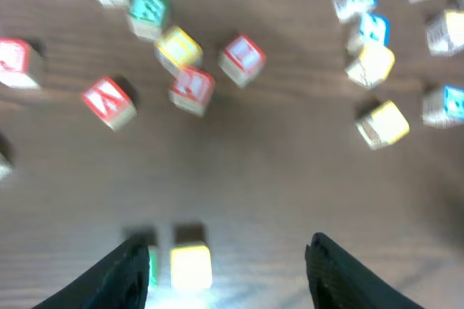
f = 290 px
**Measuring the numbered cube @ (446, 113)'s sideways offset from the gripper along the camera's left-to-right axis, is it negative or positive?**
positive

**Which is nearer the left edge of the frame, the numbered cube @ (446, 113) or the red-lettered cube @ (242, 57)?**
the red-lettered cube

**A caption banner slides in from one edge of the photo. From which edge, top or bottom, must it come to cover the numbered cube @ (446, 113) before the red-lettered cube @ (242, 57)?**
bottom

